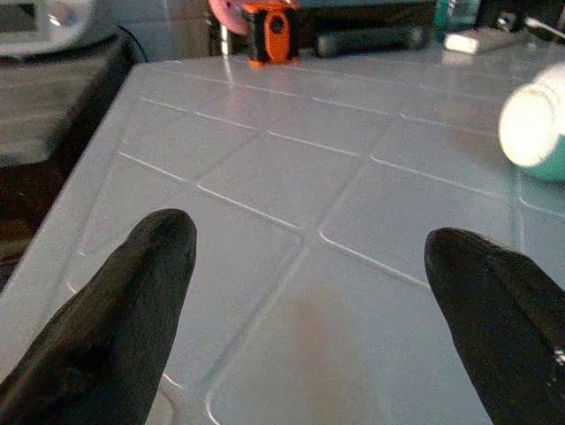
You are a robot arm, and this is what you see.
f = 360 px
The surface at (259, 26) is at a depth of 522 millimetres.
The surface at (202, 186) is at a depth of 263 millimetres.
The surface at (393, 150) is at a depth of 298 millimetres.
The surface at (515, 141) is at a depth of 245 millimetres.
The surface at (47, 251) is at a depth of 208 millimetres.
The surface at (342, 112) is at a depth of 378 millimetres.
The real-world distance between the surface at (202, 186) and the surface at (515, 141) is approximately 223 millimetres.
